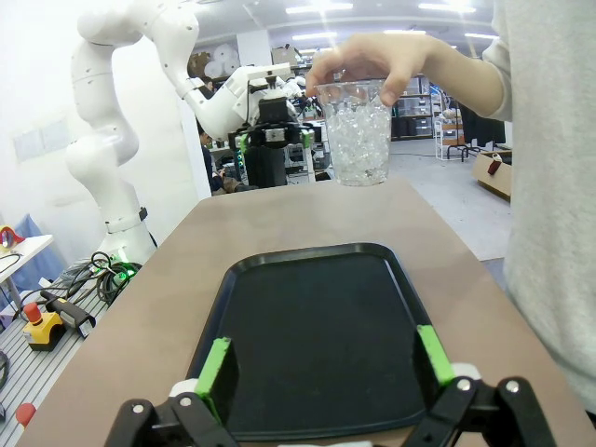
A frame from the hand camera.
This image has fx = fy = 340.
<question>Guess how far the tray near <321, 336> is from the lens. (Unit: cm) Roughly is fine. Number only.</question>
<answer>36</answer>
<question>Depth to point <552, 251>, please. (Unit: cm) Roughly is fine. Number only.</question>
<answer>26</answer>
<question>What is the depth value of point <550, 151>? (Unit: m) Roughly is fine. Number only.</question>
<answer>0.25</answer>
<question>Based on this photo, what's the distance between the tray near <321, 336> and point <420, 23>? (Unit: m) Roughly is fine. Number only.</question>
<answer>6.24</answer>
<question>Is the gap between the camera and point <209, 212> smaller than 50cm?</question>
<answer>no</answer>
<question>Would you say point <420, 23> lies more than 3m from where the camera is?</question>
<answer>yes</answer>
